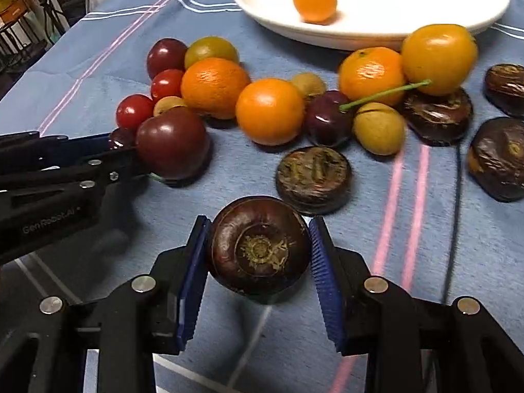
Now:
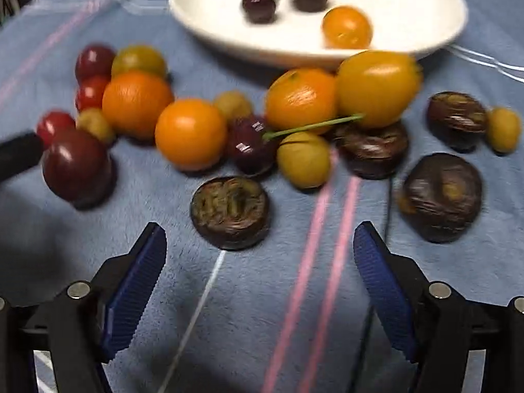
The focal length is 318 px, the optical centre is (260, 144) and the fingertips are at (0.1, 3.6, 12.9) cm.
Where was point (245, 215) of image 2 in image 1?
[329, 178]
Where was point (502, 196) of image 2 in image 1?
out of view
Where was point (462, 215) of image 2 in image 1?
out of view
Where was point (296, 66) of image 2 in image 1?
[362, 47]
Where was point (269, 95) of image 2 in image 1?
[341, 71]
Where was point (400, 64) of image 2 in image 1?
[459, 34]
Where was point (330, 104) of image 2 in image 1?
[398, 75]
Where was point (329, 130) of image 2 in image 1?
[400, 99]
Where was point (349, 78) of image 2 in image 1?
[413, 50]
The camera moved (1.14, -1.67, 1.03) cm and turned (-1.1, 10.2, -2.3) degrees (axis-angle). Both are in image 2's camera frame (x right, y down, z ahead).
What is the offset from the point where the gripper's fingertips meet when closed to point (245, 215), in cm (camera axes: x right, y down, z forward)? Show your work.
Match in image 1: (329, 178)
Lens distortion: small
Corrected for the turn = (329, 178) rotated by (1.1, -10.2, 2.3) degrees = (270, 173)
Disparity in y = 173 − 215 = -42 px
Pixels from centre = 173 − 144 = 29 px
Depth = (focal length × move down − pixels from centre × move ahead) ÷ disparity = (318 × (-1.67) − 29 × 1.03) ÷ (-42) = (-531.06 − 29.87) ÷ (-42) = -560.93 ÷ (-42) = 13.4 cm
Right of the camera = (x − centre x) × depth ÷ focal length = (245 − 260) × 13.4 ÷ 318 = -0.6 cm
Down from the camera = (y − centre y) × depth ÷ focal length = (215 − 144) × 13.4 ÷ 318 = 3.0 cm
Offset = (right, down, depth) − fingertips = (-0.6, 3.0, 13.4) − (0.1, 3.6, 12.9) = (-0.7, -0.6, 0.5) cm
If I closed now, would that point be between the fingertips? maybe
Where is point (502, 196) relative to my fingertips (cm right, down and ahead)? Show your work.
Match in image 1: out of view, so can't triangulate
Depth ≈ 13.5 cm
Right of the camera ≈ 13.2 cm
Down from the camera ≈ 2.9 cm
Offset = (right, down, depth) − fingertips = (13.2, 2.9, 13.5) − (0.1, 3.6, 12.9) = (13.1, -0.7, 0.6) cm
If I closed now, would that point be between the fingertips? no
